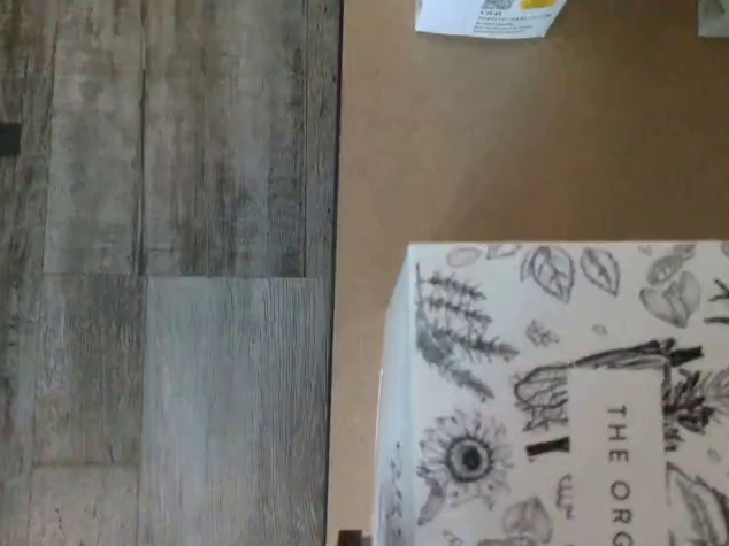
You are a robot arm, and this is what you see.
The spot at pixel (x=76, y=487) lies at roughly 35.3 cm from the camera.
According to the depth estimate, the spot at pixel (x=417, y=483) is 11.0 cm from the camera.
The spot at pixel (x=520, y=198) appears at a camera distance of 30.1 cm.
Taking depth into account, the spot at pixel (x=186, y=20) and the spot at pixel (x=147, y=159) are 8.0 cm apart.
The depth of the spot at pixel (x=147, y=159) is 37.5 cm.
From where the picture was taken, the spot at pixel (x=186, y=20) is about 38.5 cm away.
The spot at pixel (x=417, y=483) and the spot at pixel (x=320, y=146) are 28.9 cm apart.
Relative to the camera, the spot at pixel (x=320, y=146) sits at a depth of 37.8 cm.
